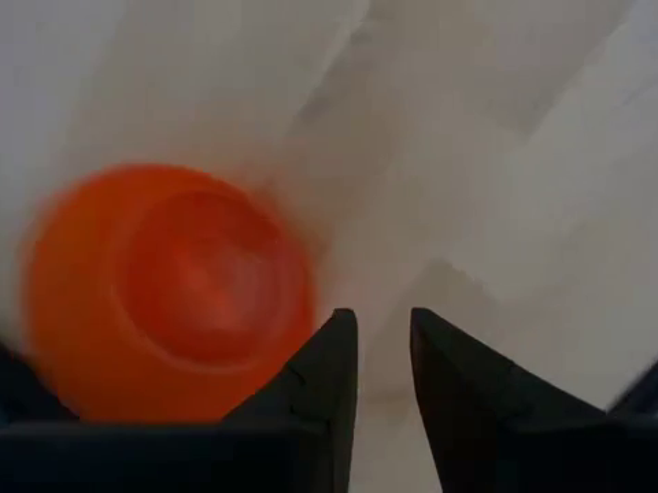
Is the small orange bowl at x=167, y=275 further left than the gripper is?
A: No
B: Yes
B
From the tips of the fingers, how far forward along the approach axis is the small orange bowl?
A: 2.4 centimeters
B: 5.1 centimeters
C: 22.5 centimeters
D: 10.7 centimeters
D
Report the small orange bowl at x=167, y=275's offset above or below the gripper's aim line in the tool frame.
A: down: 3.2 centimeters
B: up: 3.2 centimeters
A
